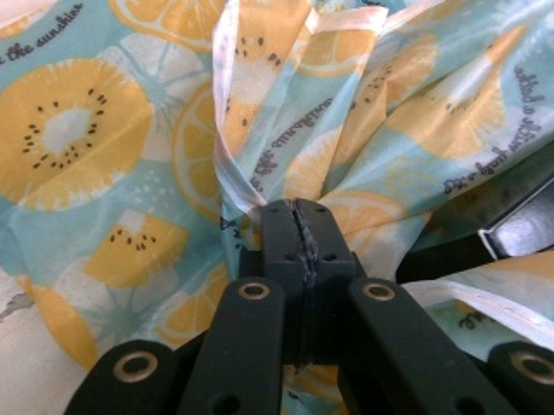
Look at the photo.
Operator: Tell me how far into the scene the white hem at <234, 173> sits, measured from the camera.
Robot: roughly 9.7 cm
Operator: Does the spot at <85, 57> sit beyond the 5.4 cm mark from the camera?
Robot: yes
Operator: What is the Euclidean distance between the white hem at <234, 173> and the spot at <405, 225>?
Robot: roughly 4.9 cm
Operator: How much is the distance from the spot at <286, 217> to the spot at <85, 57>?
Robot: roughly 8.5 cm
